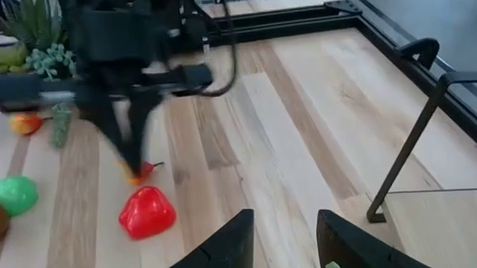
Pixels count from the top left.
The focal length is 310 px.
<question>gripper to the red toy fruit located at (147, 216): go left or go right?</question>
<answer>Left.</answer>
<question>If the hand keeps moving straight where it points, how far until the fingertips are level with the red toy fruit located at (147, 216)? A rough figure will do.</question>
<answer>About 7 inches.</answer>
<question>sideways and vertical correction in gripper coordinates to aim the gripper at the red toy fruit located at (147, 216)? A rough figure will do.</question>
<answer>Left 5 inches / down 4 inches.</answer>
